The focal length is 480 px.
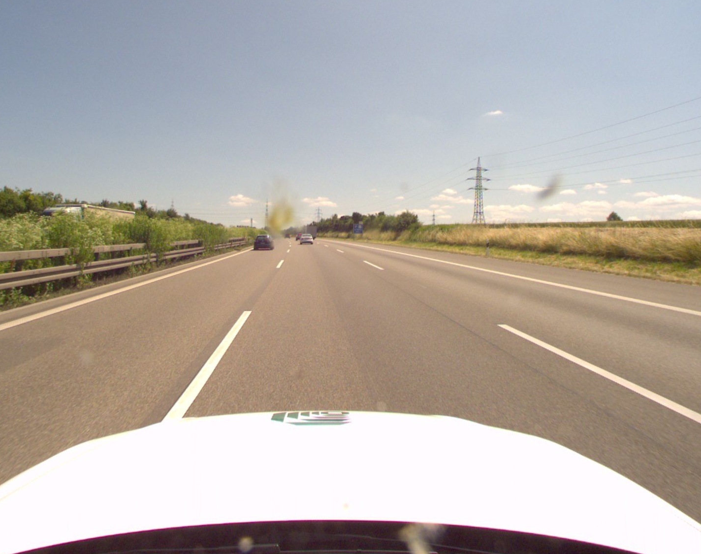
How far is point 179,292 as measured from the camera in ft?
39.8

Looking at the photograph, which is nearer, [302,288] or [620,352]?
[620,352]

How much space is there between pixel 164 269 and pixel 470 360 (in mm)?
15227

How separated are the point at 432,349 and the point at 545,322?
9.58 ft

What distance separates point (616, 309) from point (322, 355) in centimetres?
658

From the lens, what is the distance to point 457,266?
21595 mm

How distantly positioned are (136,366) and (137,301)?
5.80 metres

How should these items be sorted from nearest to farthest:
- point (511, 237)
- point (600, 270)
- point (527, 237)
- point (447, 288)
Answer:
point (447, 288) → point (600, 270) → point (527, 237) → point (511, 237)

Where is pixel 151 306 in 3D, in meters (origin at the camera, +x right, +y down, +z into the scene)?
(-4.23, 0.60, 9.78)

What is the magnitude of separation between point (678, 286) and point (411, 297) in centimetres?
776

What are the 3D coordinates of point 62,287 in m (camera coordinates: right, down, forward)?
(-7.33, 0.27, 11.47)

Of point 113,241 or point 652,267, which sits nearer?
point 113,241

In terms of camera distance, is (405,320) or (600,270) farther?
(600,270)

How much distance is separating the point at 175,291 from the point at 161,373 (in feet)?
26.0

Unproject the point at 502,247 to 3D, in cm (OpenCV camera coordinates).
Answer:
(1041, -218, 3462)

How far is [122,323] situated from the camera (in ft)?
26.0

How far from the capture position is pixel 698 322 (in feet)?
27.9

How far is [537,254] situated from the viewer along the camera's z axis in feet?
94.8

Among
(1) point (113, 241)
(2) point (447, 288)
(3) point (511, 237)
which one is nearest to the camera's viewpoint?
(2) point (447, 288)

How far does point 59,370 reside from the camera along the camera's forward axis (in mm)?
5167

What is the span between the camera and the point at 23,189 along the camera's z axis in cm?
5210

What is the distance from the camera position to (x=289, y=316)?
8817 millimetres

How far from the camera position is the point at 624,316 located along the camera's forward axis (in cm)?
893
